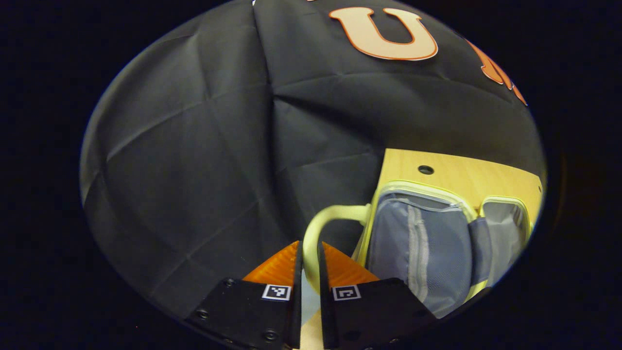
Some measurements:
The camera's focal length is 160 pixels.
The distance from the camera to the spot at pixel <436, 160> is 44 cm.
For the spot at pixel <282, 205> versus the spot at pixel <231, 90>, the deeper object is the spot at pixel <282, 205>.
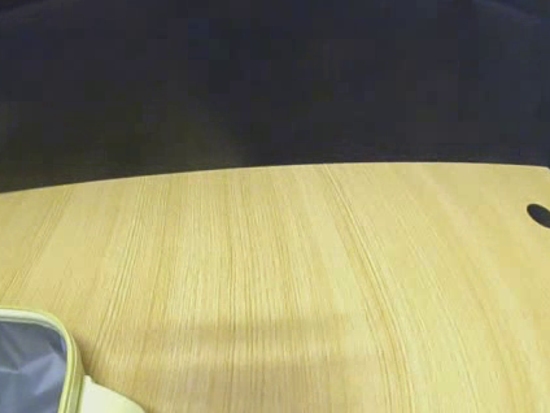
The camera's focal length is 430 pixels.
The distance from the camera to the spot at pixel <376, 183> is 59 cm.
For the wooden table at <336, 309> versus the pale yellow suitcase at <12, 317>, the deeper object is the wooden table.
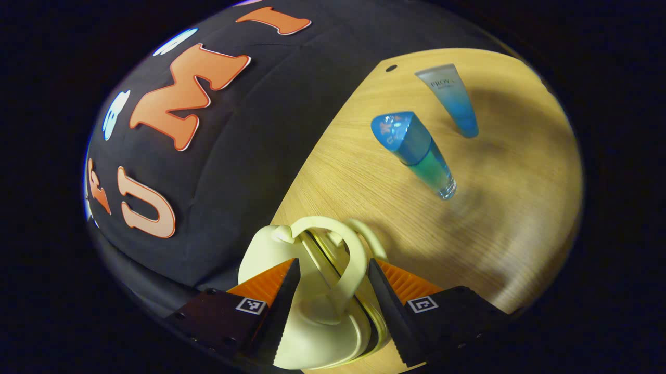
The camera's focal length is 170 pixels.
The distance from the camera to the spot at pixel <378, 147> is 36 cm.
For the blue bottle at <416, 153> versus the spot at pixel <471, 203>, the deeper object is the spot at pixel <471, 203>.
